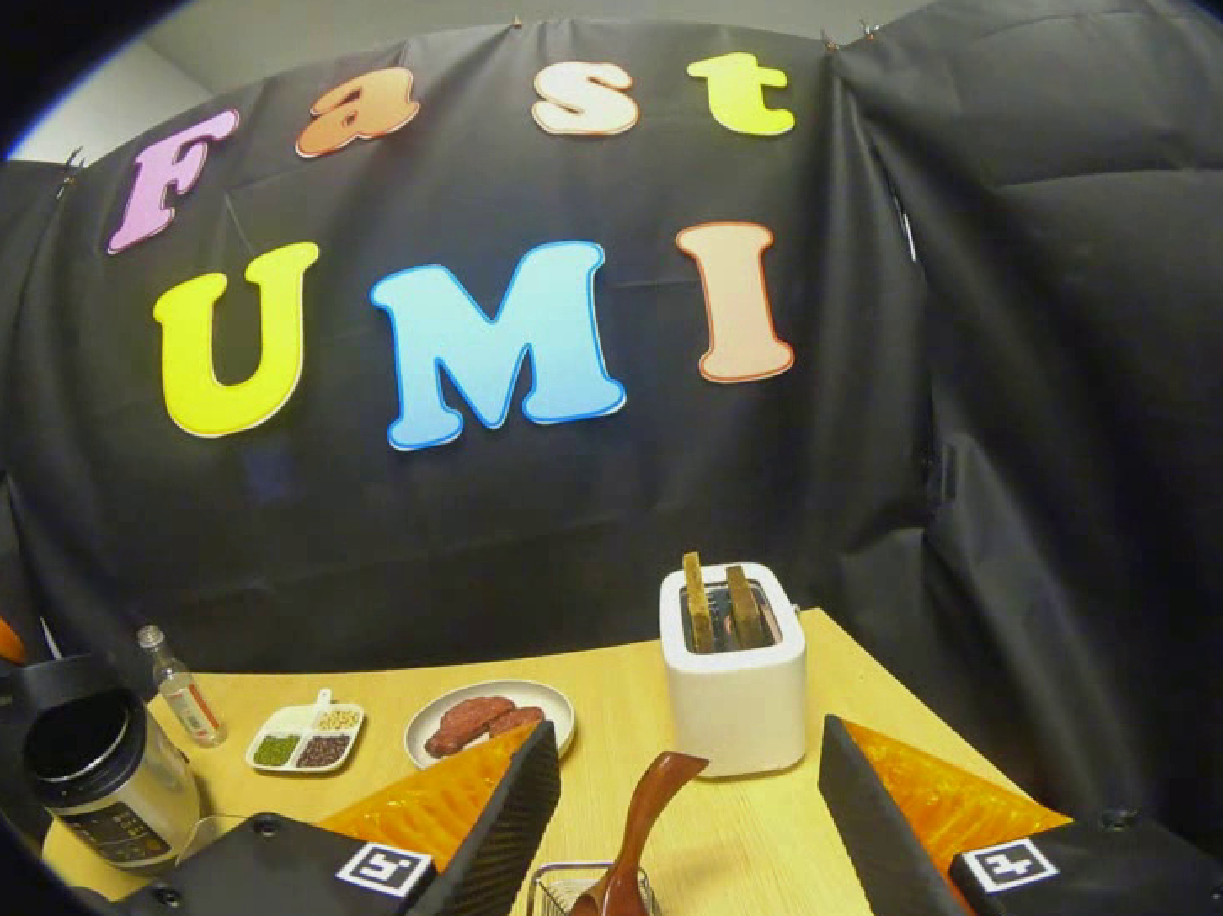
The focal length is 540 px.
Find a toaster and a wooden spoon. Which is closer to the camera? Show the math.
Toaster: pixel (731, 689), depth ≈ 41.7 cm
Wooden spoon: pixel (629, 866), depth ≈ 24.1 cm
Compare the depths: 24.1 < 41.7
Closer to the camera: wooden spoon
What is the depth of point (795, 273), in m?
0.828
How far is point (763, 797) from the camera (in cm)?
41.6
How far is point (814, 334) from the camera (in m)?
0.851
